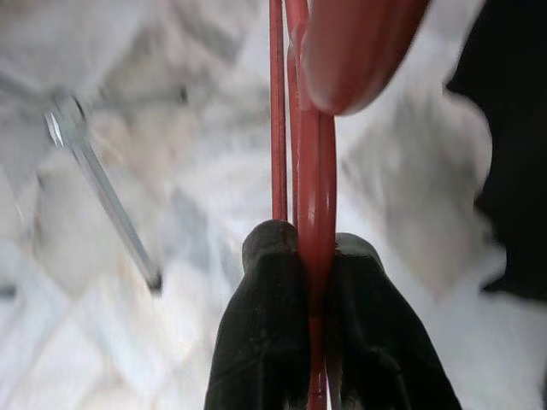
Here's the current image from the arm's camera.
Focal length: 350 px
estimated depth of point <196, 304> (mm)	715
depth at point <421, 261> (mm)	666
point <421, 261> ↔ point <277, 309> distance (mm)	674
